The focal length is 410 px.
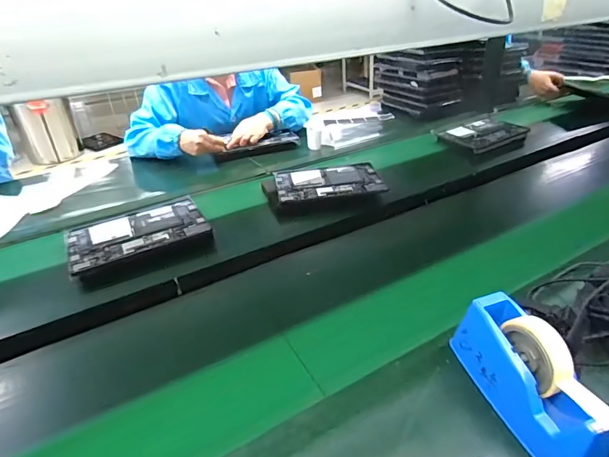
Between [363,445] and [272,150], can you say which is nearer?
[363,445]

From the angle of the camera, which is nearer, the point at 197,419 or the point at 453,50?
the point at 197,419

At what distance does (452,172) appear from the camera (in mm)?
1208

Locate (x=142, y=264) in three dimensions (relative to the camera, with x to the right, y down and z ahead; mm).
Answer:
(-304, 66, 787)

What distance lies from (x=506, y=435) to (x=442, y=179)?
0.882 m

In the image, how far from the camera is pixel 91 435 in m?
0.524

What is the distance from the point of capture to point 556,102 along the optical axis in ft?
4.789

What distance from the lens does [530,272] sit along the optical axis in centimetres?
86.1

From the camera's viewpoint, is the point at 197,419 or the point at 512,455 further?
the point at 197,419

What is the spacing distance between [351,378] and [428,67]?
1108 mm

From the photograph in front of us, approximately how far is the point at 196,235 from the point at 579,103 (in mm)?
1411

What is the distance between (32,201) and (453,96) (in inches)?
51.99

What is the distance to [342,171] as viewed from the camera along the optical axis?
1029 millimetres

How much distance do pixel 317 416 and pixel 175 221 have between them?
512mm

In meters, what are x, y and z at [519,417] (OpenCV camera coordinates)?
(0.248, 0.216, 0.459)

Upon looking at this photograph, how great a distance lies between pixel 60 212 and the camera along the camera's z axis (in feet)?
3.154

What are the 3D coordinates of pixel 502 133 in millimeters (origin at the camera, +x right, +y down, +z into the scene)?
(621, -298, 1227)

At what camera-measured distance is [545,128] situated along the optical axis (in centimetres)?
139.3

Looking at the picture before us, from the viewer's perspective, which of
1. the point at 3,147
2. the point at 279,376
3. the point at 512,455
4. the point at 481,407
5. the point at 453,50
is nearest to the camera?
the point at 512,455

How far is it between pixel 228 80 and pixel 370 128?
19.66 inches

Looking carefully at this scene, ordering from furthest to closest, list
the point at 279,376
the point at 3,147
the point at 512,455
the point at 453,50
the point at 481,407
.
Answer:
the point at 453,50 → the point at 3,147 → the point at 279,376 → the point at 481,407 → the point at 512,455

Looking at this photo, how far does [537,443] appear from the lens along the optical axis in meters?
0.442

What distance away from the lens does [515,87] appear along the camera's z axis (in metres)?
1.586
